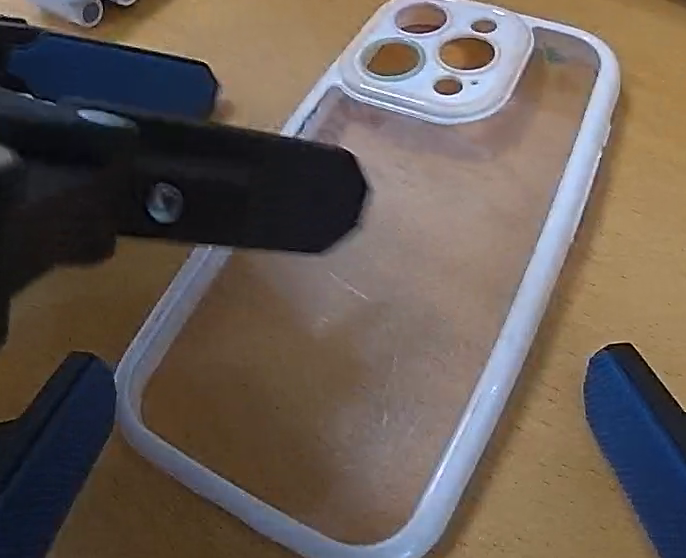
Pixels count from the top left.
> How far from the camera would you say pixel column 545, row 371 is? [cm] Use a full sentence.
From where the picture was taken, pixel column 545, row 371 is about 12.0 cm away.
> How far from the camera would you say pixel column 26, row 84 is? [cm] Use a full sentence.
From where the picture was taken, pixel column 26, row 84 is about 12.8 cm away.
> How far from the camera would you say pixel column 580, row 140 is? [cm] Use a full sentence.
From where the picture was taken, pixel column 580, row 140 is about 14.0 cm away.
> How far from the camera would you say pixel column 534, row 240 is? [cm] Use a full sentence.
From where the picture was taken, pixel column 534, row 240 is about 13.4 cm away.
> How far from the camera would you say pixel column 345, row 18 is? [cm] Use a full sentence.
From where the picture was taken, pixel column 345, row 18 is about 18.0 cm away.
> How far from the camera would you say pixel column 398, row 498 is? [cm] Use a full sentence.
From where the picture was taken, pixel column 398, row 498 is about 11.3 cm away.
